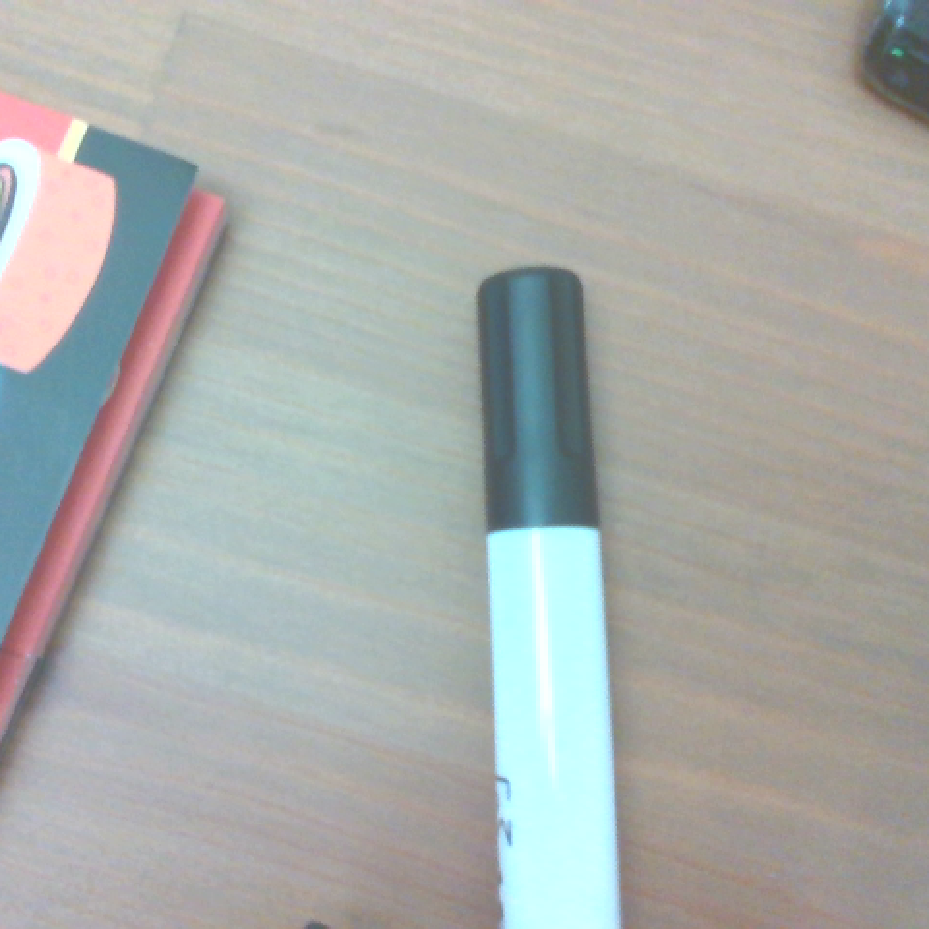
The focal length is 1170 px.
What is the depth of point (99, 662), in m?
0.160
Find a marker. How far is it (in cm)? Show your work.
Pixel: (546, 604)
Edge pixels: (491, 602), (603, 597)
Size in pixels = sqrt((603 - 491)^2 + (602 - 597)^2) = 112 px
Real size: about 1.4 cm
Depth = focal length * real size / size in pixels = 1170 * 1.4 / 112 = 14.6 cm
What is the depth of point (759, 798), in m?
0.160
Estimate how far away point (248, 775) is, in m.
0.158
